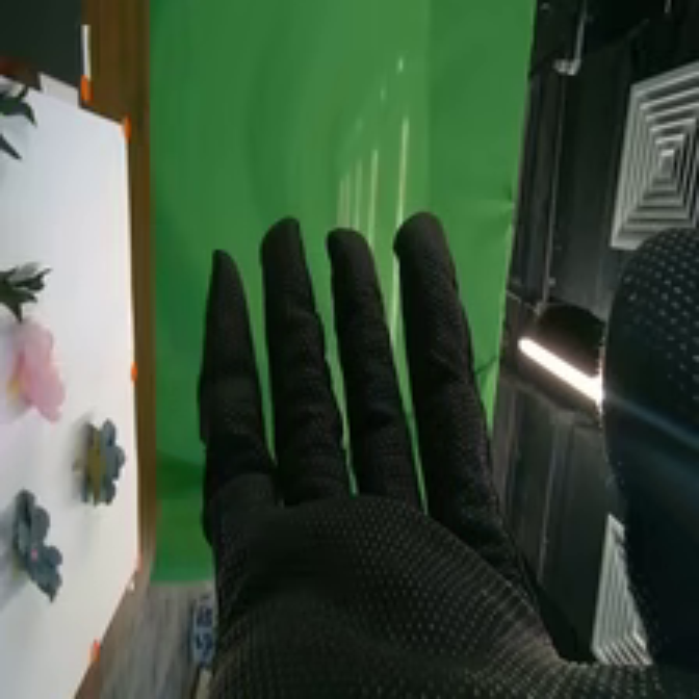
### Locate the pink flower with one point. Don't guess: give "absent" if it isn't shown.
(x=32, y=372)

### Where in the image can you see a blue-grey flower? Don't guess: give "absent" if it isn't shown.
(x=32, y=544)

